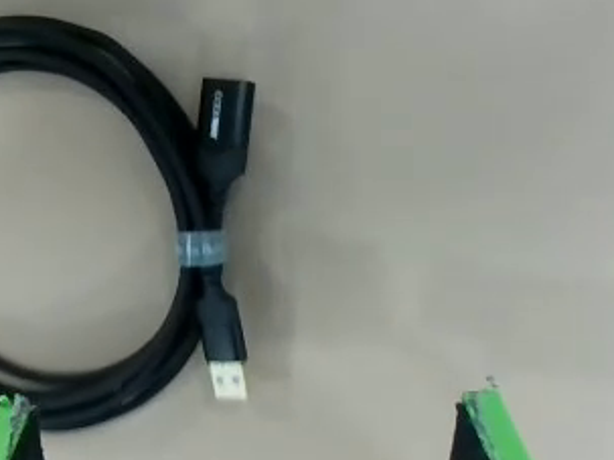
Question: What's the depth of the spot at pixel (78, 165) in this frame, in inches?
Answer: 9.9 in.

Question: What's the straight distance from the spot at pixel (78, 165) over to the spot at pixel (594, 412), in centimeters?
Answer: 20.4 cm.

